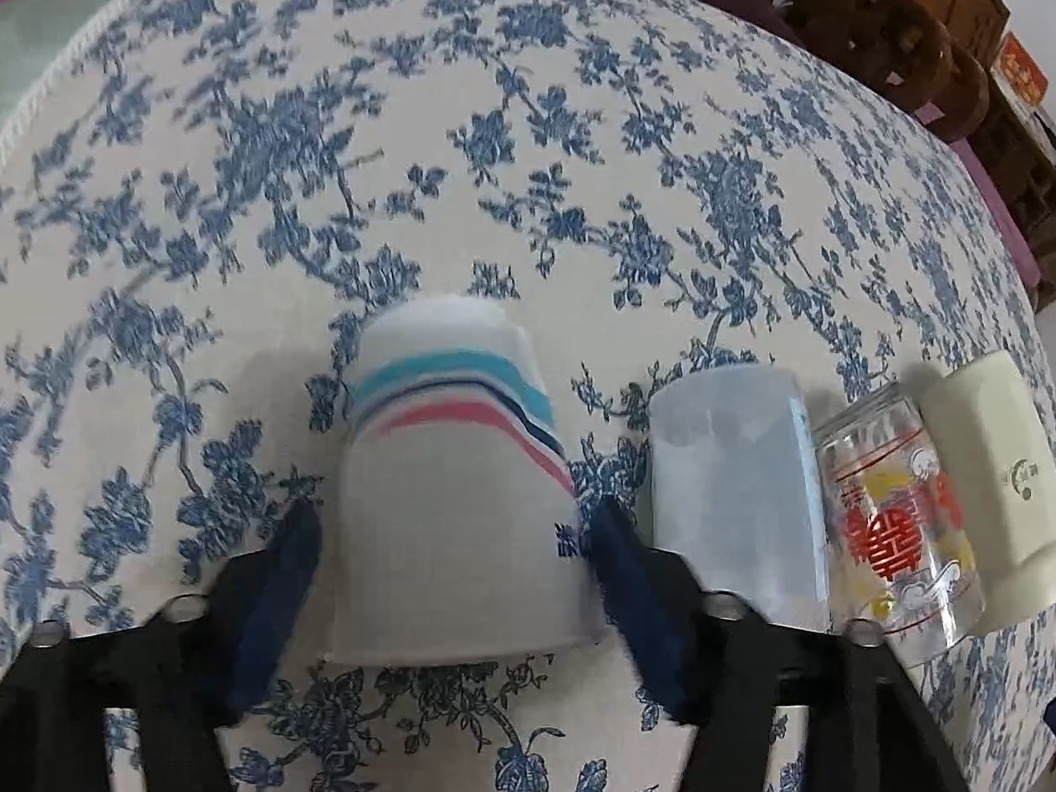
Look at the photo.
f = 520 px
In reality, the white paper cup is 5.2 centimetres wide.
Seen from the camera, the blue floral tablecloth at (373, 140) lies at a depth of 21.2 centimetres.
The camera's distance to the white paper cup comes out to 10.2 centimetres.
